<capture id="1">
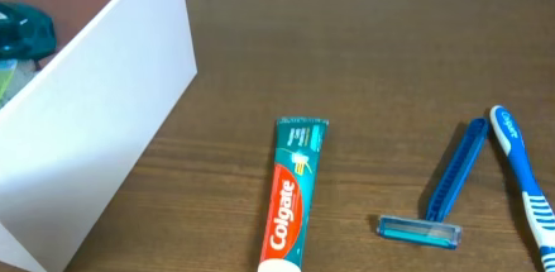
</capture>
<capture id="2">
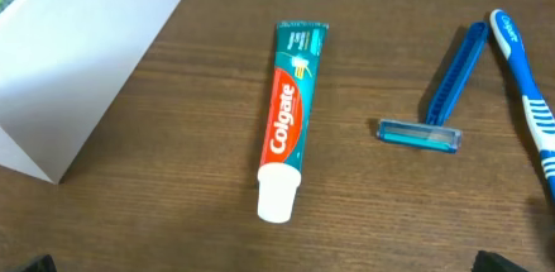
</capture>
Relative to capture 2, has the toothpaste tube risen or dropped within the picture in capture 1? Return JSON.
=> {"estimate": "dropped"}
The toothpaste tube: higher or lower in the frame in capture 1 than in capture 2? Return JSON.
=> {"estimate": "lower"}
